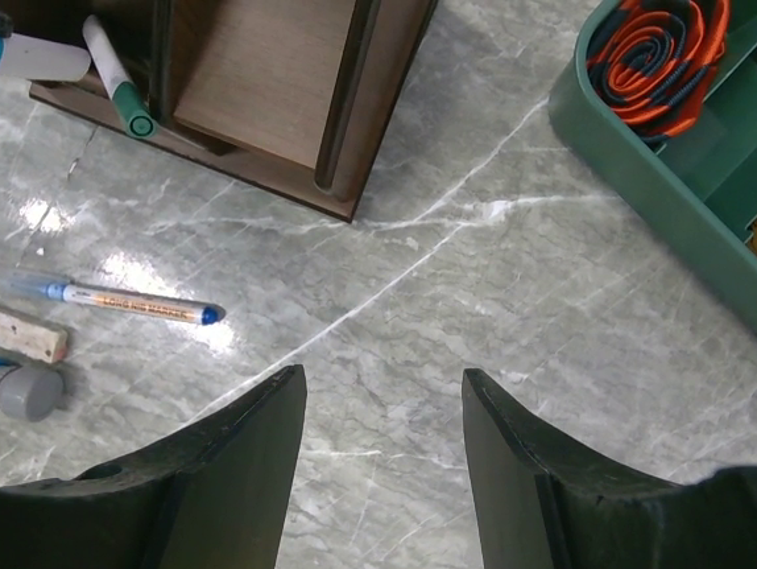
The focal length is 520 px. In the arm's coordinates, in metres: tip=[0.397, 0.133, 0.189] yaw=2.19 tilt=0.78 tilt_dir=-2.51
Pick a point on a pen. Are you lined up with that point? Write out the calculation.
Pen: at (27, 283)
Where the gripper would land if lowered straight down: (396, 317)
Gap right in the image ≈ -0.226 m
Gap up in the image ≈ 0.022 m
Image right, in the arm's axes = (cos(yaw), sin(yaw)) = (cos(2.19), sin(2.19)) = (-0.580, 0.814)
Image up, in the arm's axes = (-sin(yaw), cos(yaw)) = (-0.814, -0.580)
Move = gap right · image right + gap up · image up = -0.226 · (-0.580, 0.814) + 0.022 · (-0.814, -0.580) = (0.113, -0.197) m
Goal = tip + move = (0.397, 0.133) + (0.113, -0.197) = (0.510, -0.064) m
Distance to move = √(0.113² + (-0.197)²) = 0.227 m
Lined up (within 0.02 m)? 0.227 ≥ 0.02, so no
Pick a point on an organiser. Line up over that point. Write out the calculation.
Organiser: at (712, 178)
Where the gripper would land if lowered straight down: (396, 317)
Gap right in the image ≈ 0.192 m
Gap up in the image ≈ 0.084 m
Image right, in the arm's axes = (cos(yaw), sin(yaw)) = (cos(2.19), sin(2.19)) = (-0.580, 0.814)
Image up, in the arm's axes = (-sin(yaw), cos(yaw)) = (-0.814, -0.580)
Move = gap right · image right + gap up · image up = 0.192 · (-0.580, 0.814) + 0.084 · (-0.814, -0.580) = (-0.180, 0.108) m
Goal = tip + move = (0.397, 0.133) + (-0.180, 0.108) = (0.217, 0.241) m
Distance to move = √((-0.180)² + 0.108²) = 0.210 m
Lined up to begin with (within 0.02 m)? 0.210 ≥ 0.02, so no
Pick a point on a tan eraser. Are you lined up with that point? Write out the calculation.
Tan eraser: at (3, 329)
Where the gripper would land if lowered straight down: (396, 317)
Gap right in the image ≈ -0.240 m
Gap up in the image ≈ -0.006 m
Image right, in the arm's axes = (cos(yaw), sin(yaw)) = (cos(2.19), sin(2.19)) = (-0.580, 0.814)
Image up, in the arm's axes = (-sin(yaw), cos(yaw)) = (-0.814, -0.580)
Move = gap right · image right + gap up · image up = -0.240 · (-0.580, 0.814) + (-0.006) · (-0.814, -0.580) = (0.144, -0.192) m
Goal = tip + move = (0.397, 0.133) + (0.144, -0.192) = (0.541, -0.059) m
Distance to move = √(0.144² + (-0.192)²) = 0.240 m
Lined up (within 0.02 m)? 0.240 ≥ 0.02, so no
